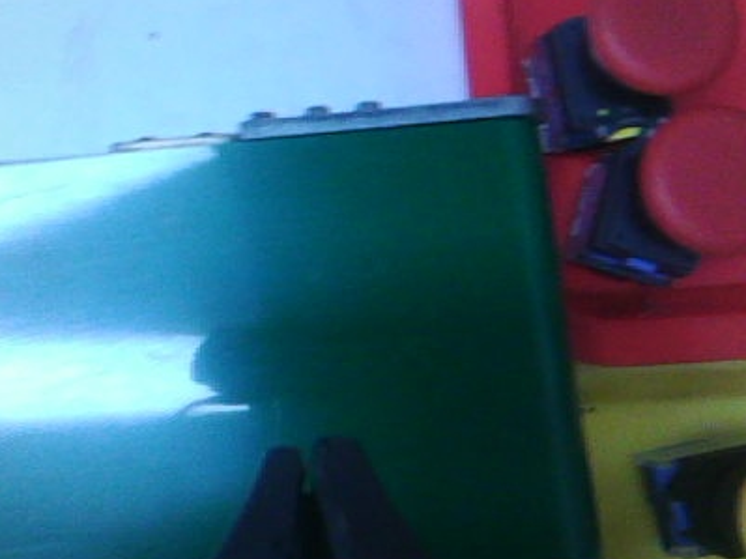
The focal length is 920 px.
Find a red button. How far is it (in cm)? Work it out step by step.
Location: (662, 25)
Edges: (589, 21), (737, 21)
Size in the image = 737 − 589 = 148 px
Real size ≈ 3.7 cm
Depth = focal length × real size / size in the image = 920 × 3.7 / 148 = 23.0 cm
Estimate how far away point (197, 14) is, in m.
0.311
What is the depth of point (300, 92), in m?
0.309
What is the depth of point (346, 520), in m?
0.091
